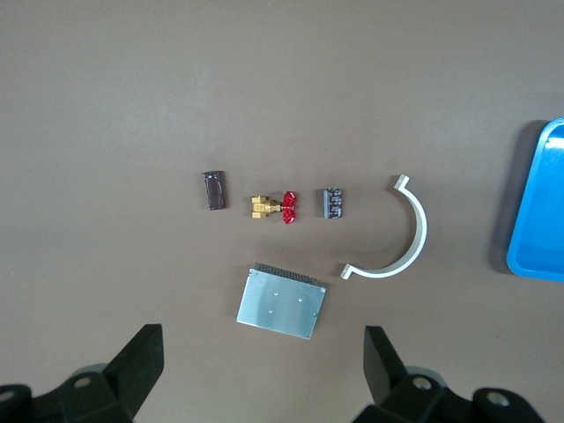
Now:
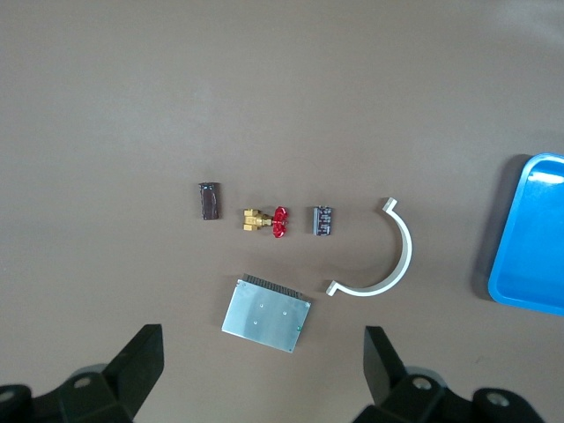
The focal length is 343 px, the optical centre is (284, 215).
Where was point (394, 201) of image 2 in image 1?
[406, 178]
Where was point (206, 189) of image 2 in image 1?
[211, 178]
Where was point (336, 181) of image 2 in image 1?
[344, 161]
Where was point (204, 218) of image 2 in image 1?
[211, 208]
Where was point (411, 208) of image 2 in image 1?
[424, 184]
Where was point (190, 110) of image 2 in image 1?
[188, 96]
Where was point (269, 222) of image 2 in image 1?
[278, 208]
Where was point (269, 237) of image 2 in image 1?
[279, 223]
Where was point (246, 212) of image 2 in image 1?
[253, 200]
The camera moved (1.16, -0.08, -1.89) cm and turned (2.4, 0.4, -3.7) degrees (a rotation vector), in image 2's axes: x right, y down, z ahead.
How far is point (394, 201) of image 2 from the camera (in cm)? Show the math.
Same point in image 1: (406, 178)
Lens distortion: small
Without the rotation = (406, 178) rotated by (-2.4, -0.4, 3.7) degrees = (405, 200)
Shift in x = 405 - 394 = 11 px
Pixels from centre = 405 - 284 = 121 px
Depth = (focal length * move right - pixels from centre * move ahead) / shift = (343 * 1.16 - 121 * (-1.89)) / 11 = (397.88 - (-228.69)) / 11 = 626.57 / 11 = 57.0 cm
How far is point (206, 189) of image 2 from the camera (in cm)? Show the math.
Same point in image 1: (211, 178)
Lens distortion: small
Without the rotation = (211, 178) rotated by (-2.4, -0.4, 3.7) degrees = (211, 188)
Shift in x = 211 - 206 = 5 px, too small to triangulate
Estimated depth: about 56.7 cm
